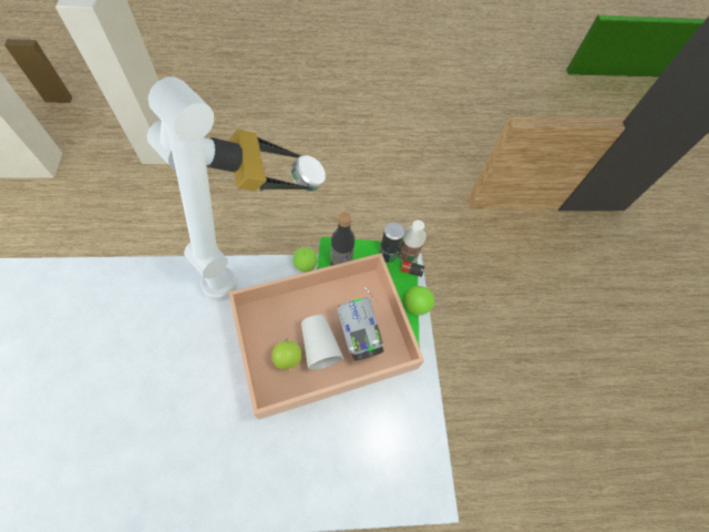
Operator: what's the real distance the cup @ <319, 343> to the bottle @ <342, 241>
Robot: 248 mm
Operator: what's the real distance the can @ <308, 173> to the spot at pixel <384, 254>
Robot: 304 mm
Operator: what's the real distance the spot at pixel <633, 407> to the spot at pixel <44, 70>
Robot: 3189 mm
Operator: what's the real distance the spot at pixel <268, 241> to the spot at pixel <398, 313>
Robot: 1113 mm
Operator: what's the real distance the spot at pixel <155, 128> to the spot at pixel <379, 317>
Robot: 668 mm
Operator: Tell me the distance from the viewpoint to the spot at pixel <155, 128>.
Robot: 798 mm
